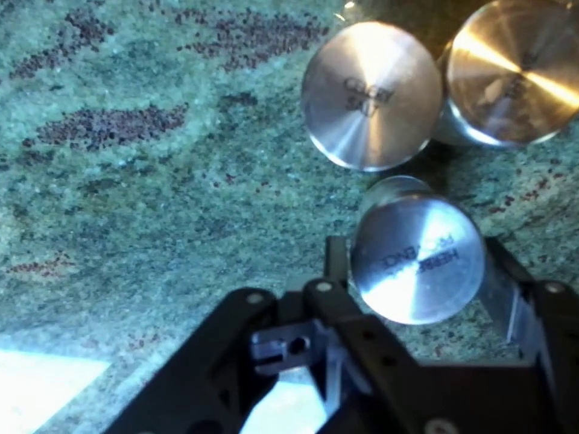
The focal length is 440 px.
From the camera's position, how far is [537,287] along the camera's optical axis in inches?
4.63

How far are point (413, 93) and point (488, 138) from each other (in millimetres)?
27

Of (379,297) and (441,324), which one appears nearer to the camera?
(379,297)

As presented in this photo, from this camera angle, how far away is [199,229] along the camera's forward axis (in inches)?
10.13

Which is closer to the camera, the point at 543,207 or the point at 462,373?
the point at 462,373

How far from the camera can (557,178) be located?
21.7 centimetres

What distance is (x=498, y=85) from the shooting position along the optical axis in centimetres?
12.8

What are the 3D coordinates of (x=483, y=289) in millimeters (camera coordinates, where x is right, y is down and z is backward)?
(68, 25, -151)

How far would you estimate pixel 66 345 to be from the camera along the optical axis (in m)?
0.284

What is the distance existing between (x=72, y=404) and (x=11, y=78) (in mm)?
198

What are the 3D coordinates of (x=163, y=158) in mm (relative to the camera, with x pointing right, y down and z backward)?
(-69, -33, -253)

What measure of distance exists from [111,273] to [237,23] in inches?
6.27

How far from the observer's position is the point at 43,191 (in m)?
0.267

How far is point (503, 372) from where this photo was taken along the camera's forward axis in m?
0.090

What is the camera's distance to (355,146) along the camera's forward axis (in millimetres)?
144

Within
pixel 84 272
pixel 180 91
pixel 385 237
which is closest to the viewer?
pixel 385 237

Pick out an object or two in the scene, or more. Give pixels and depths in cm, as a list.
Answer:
- spice jar [421,279]: 15.2 cm

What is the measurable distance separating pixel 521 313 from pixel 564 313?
19mm
